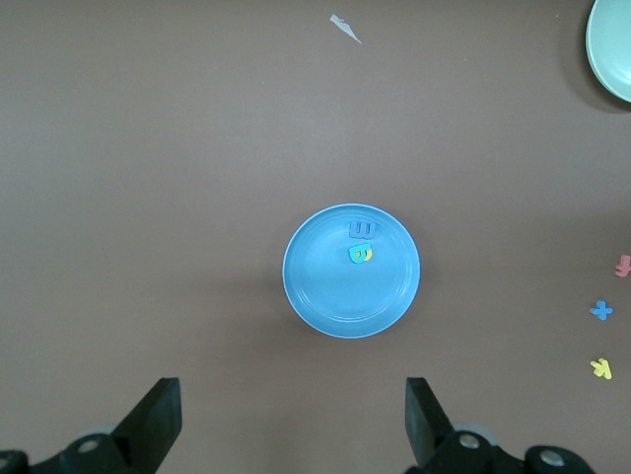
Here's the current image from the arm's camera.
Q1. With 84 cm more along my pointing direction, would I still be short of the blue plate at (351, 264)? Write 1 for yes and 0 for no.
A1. 0

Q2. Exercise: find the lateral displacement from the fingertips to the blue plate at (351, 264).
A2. My estimate is 5.8 cm to the right.

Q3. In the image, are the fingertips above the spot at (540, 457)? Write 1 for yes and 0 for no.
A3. 1.

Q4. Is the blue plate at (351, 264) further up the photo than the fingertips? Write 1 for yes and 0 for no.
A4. 1.

